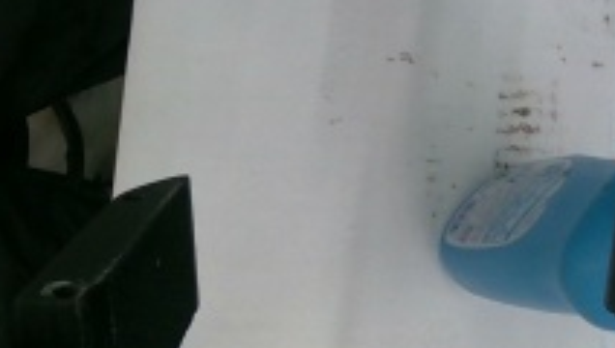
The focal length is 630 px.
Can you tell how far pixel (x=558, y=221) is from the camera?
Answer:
I'd estimate 24 cm.
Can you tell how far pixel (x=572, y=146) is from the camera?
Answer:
I'd estimate 39 cm.
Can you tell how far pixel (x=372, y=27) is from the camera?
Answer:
I'd estimate 38 cm.
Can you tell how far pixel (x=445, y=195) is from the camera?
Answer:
I'd estimate 38 cm.
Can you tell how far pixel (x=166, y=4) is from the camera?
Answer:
I'd estimate 37 cm.
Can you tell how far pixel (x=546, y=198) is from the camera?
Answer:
I'd estimate 26 cm.
